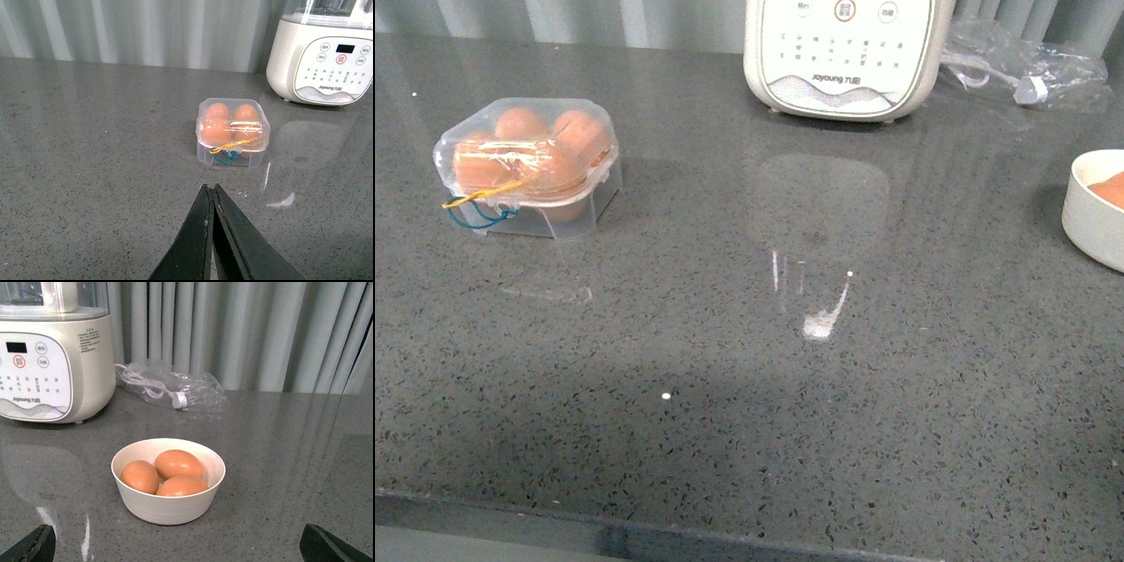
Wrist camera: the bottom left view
- How far must the fingertips go to be at the white bowl at (169, 501)? Tell me briefly.
- About 177 mm.
- Is the target, the top egg at (179, 464), left or right of where the fingers are? Tell me briefly.
- Right.
- How much further along its pointing direction must the tool tip go to reach the level of the top egg at (179, 464)? Tell me briefly.
- Around 221 mm forward.
